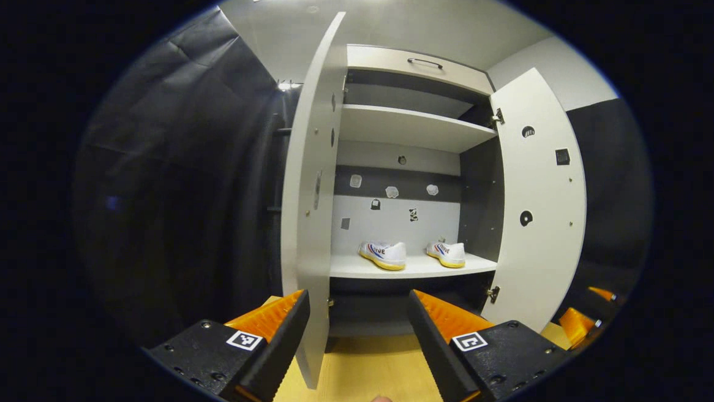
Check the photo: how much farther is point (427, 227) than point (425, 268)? 23.7 cm
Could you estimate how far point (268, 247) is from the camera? 82.4 cm
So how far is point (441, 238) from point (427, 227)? 7.7 cm
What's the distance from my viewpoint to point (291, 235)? 15.6 cm
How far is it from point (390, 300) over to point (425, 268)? 22.3 cm
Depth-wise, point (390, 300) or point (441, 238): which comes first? point (390, 300)
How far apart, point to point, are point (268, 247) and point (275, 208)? 21.2 cm
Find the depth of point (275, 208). 84.6 cm
